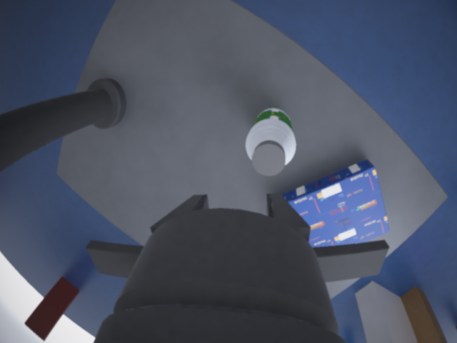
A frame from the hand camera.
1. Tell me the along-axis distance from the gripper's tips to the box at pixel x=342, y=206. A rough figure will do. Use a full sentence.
The forward distance from the fingertips along the tool axis to the box at pixel x=342, y=206 is 18 centimetres.
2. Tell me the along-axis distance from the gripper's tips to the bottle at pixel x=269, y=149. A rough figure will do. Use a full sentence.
The forward distance from the fingertips along the tool axis to the bottle at pixel x=269, y=149 is 8 centimetres.
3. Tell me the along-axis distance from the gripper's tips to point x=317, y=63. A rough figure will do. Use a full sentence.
The forward distance from the fingertips along the tool axis to point x=317, y=63 is 22 centimetres.
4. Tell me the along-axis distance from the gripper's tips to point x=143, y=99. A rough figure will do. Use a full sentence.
The forward distance from the fingertips along the tool axis to point x=143, y=99 is 25 centimetres.
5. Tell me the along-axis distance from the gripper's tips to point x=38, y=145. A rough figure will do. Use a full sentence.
The forward distance from the fingertips along the tool axis to point x=38, y=145 is 7 centimetres.
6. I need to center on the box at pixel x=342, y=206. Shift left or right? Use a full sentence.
To line up with the box at pixel x=342, y=206, the gripper must shift right.
